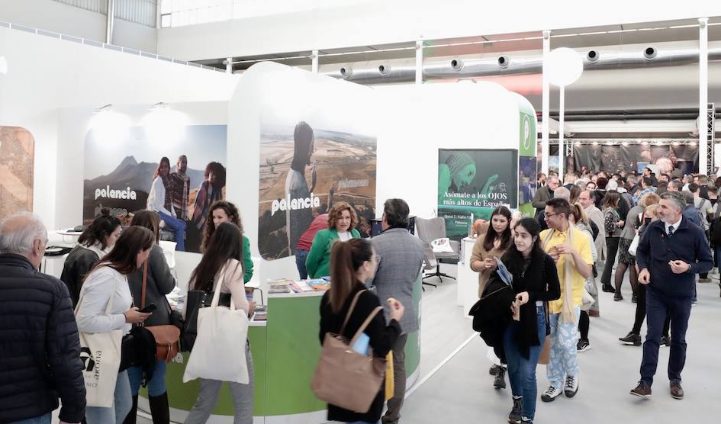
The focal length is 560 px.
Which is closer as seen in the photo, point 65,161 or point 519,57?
point 65,161

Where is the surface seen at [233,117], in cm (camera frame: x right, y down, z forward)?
(-133, -100, 597)

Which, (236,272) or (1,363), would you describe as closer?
(1,363)

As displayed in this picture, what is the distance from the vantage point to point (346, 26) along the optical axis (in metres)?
15.3

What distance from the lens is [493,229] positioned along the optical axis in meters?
3.83

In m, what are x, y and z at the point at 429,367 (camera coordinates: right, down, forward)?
(0.57, 1.26, 4.58)

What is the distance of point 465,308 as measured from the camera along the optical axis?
20.9 ft

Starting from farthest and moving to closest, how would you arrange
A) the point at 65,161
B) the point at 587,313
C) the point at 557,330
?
the point at 65,161
the point at 587,313
the point at 557,330

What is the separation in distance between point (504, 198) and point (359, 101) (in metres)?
2.85

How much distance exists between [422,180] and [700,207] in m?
4.18

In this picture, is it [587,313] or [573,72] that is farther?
[573,72]

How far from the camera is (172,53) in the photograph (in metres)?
19.1

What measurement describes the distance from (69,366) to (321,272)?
7.11 ft

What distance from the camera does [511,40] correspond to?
13.8 meters

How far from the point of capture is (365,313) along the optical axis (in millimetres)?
2234

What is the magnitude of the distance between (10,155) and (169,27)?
43.3 ft

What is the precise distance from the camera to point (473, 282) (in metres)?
6.22

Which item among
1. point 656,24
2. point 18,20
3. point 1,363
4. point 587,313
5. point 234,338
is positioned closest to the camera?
point 1,363

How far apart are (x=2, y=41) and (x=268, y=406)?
649cm

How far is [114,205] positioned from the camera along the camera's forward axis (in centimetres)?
810

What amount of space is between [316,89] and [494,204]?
363cm

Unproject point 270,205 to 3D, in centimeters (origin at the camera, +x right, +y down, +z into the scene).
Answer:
(-98, -8, 620)

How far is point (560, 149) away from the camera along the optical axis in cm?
1136
